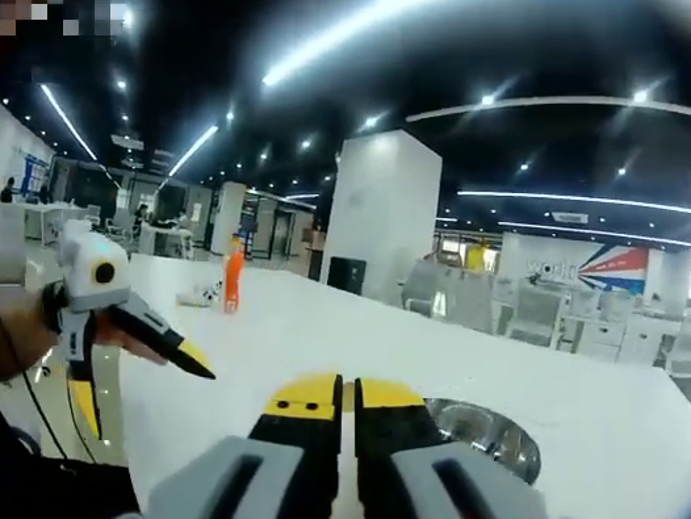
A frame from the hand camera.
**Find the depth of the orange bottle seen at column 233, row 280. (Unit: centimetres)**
80.7 cm

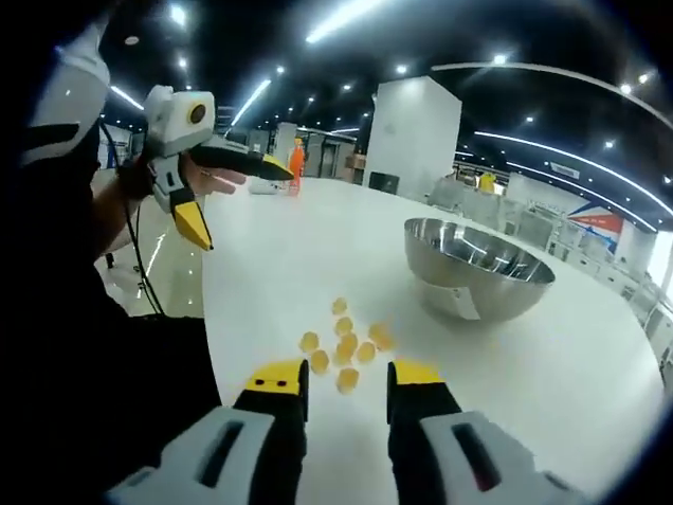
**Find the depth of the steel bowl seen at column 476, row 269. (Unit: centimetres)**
15.3 cm

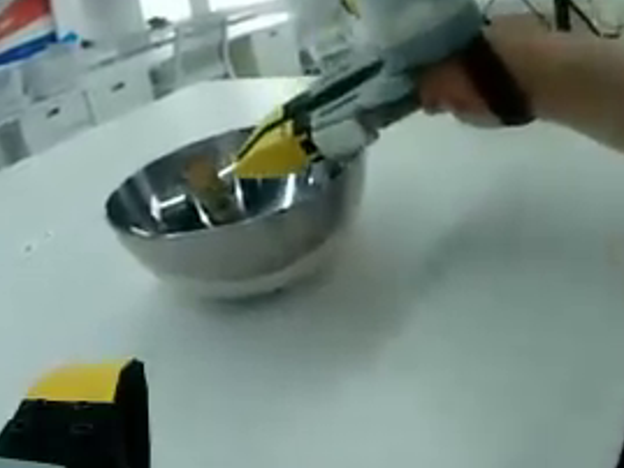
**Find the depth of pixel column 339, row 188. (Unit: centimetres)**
29.9 cm

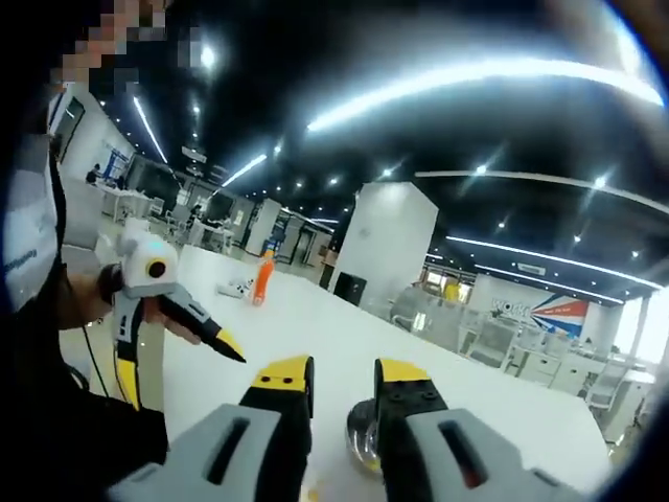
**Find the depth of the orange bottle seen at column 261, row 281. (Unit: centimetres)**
82.1 cm

